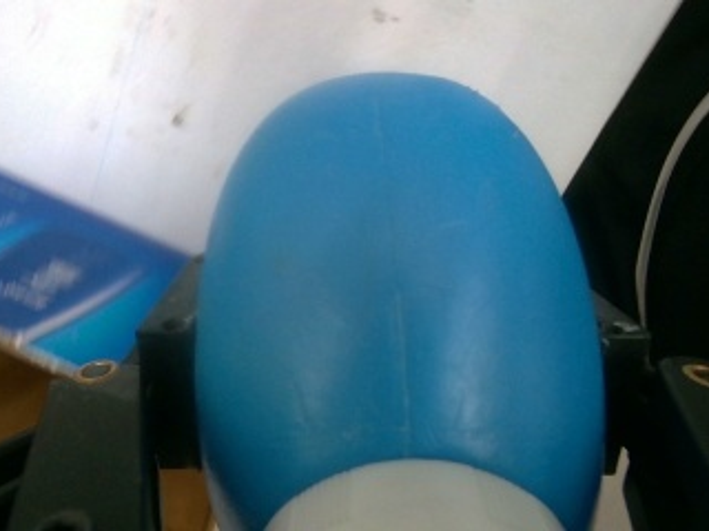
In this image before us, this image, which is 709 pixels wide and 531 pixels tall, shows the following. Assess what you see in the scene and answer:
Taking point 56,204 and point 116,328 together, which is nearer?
point 116,328

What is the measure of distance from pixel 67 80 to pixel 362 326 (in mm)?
326

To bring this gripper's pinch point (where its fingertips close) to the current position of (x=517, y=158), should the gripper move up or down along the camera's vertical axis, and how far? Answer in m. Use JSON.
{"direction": "up", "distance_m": 0.025}

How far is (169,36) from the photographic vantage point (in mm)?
293

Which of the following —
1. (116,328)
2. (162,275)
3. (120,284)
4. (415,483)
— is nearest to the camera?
(415,483)

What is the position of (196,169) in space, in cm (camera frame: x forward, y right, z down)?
(32.1, -10.8, -6.6)

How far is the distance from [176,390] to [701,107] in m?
0.481

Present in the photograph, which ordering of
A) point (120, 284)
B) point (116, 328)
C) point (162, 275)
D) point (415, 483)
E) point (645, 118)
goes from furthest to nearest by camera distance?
point (645, 118)
point (162, 275)
point (120, 284)
point (116, 328)
point (415, 483)

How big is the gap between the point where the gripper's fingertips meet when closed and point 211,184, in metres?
0.241

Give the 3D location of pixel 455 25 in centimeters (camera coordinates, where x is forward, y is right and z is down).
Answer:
(30.0, 6.1, -14.8)

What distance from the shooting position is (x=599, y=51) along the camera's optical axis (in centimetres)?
30.9

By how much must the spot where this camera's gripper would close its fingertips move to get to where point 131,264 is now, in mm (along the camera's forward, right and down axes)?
(179, -142, -8)

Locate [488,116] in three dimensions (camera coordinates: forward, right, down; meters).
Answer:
(0.086, 0.023, -0.026)

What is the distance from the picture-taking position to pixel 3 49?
0.290 m

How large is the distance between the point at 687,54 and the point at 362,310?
1.530ft

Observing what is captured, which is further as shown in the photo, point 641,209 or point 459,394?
point 641,209

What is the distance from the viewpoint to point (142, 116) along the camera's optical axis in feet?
1.009

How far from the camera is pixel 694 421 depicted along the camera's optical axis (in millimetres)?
65

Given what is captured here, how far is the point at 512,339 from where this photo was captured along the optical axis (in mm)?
66

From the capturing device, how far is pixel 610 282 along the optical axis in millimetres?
444

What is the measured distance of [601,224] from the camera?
1.445 feet

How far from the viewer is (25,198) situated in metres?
0.298

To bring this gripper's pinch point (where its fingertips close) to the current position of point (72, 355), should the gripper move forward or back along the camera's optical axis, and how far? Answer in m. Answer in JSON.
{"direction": "forward", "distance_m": 0.083}

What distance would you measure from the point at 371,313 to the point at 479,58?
28.7 cm

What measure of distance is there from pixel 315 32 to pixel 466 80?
100 mm

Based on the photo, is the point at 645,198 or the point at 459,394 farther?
the point at 645,198

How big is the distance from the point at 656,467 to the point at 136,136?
32.7 centimetres
